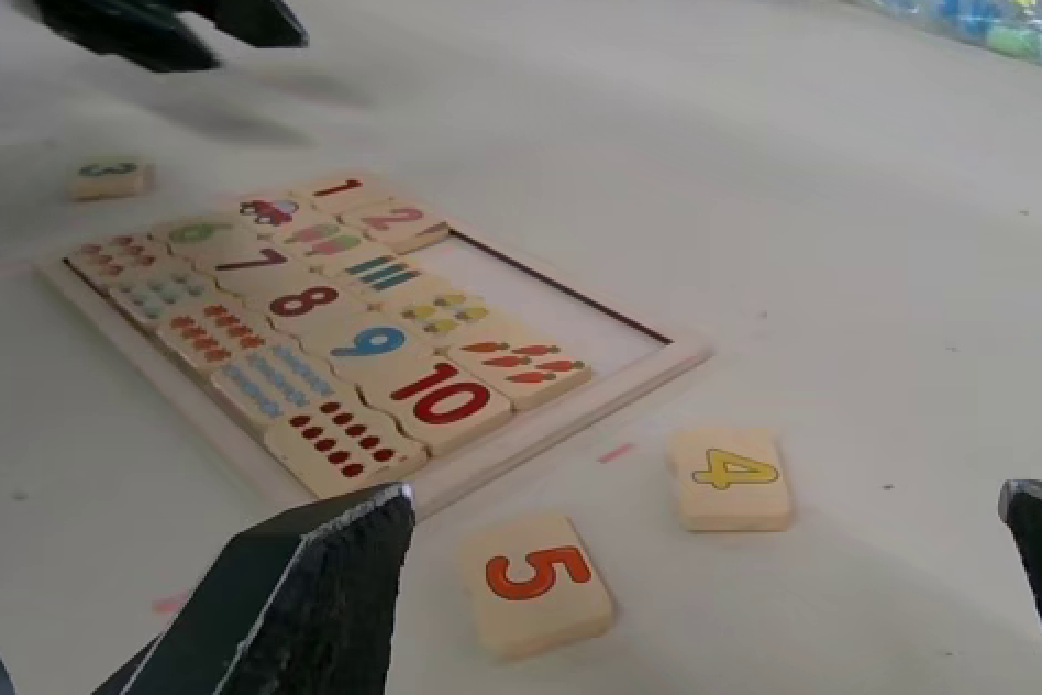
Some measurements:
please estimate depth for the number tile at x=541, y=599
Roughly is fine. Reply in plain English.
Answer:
The number tile at x=541, y=599 sits 7 in from the camera.
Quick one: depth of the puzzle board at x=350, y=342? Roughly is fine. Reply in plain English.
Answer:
The distance between the lens and the puzzle board at x=350, y=342 is 10 in.
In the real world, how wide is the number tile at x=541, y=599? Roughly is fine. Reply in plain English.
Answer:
To fit around the number tile at x=541, y=599, the fingers should spread 1 in.
